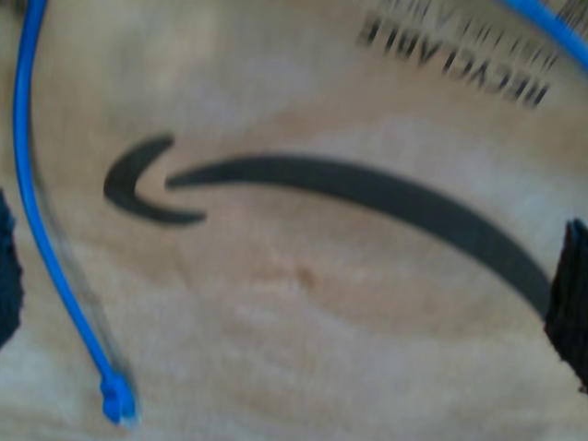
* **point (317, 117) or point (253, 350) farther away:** point (253, 350)
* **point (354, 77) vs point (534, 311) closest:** point (354, 77)
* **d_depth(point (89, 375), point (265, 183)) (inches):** 2
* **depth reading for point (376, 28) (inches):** 10
